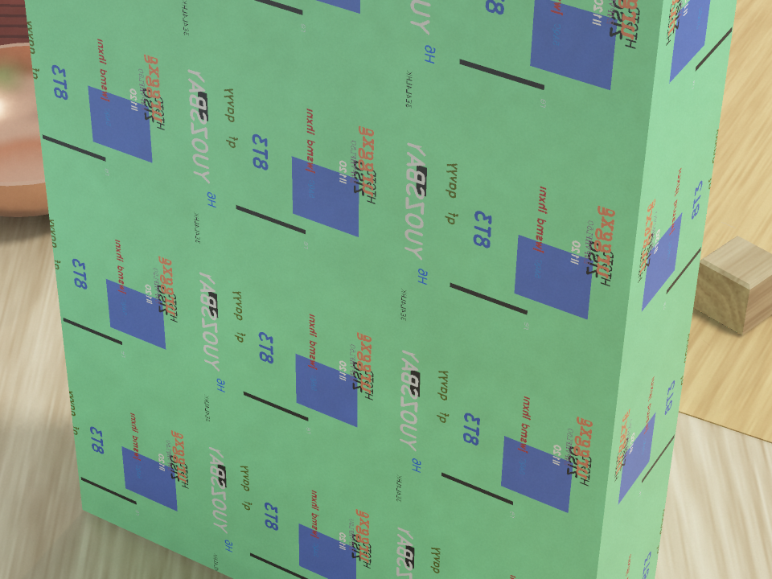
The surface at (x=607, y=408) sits 0.556 m from the camera.
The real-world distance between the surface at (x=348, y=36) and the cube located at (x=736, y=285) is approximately 0.320 m.
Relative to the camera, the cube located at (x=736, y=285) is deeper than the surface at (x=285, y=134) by 0.238 m.
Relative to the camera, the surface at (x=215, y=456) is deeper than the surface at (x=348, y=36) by 0.132 m.
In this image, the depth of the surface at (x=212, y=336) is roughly 0.631 m.
